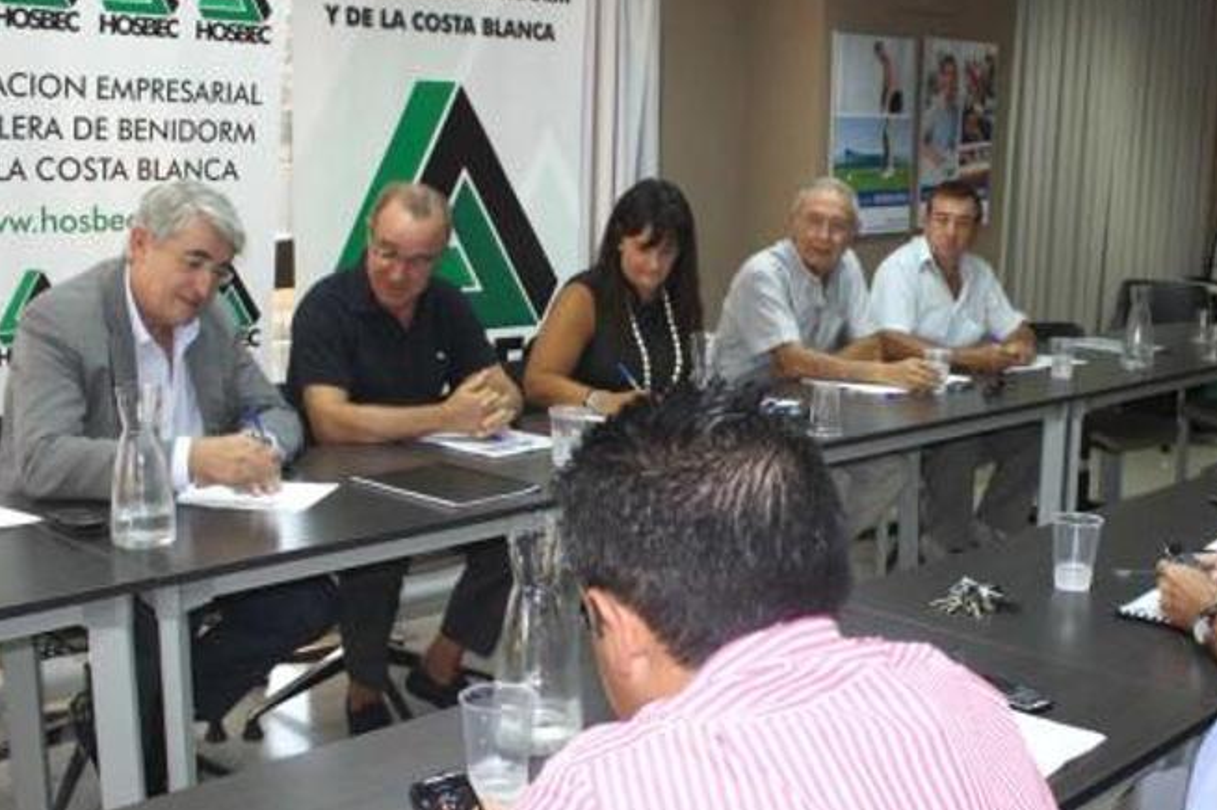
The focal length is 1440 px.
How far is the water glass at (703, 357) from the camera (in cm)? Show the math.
Opposite edges: (704, 331), (703, 384)
Real span ≈ 13.0 cm
Apparent span = √((704 - 703)² + (384 - 331)²) = 53 px
Depth = focal length · real span / apparent span = 1440 · 13.0 / 53 = 353.2 cm
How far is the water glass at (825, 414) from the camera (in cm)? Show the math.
Opposite edges: (825, 381), (825, 440)
Real span ≈ 14.5 cm
Apparent span = 440 - 381 = 59 px
Depth = focal length · real span / apparent span = 1440 · 14.5 / 59 = 353.9 cm
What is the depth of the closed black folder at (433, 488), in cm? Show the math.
Opposite edges: (350, 478), (539, 489)
Real span ≈ 37.0 cm
Apparent span = √((539 - 350)² + (489 - 478)²) = 189 px
Depth = focal length · real span / apparent span = 1440 · 37.0 / 189 = 281.9 cm
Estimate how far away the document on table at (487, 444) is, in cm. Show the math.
Opposite edges: (429, 443), (548, 436)
Real span ≈ 26.7 cm
Apparent span = √((548 - 429)² + (443 - 436)²) = 119 px
Depth = focal length · real span / apparent span = 1440 · 26.7 / 119 = 323.1 cm
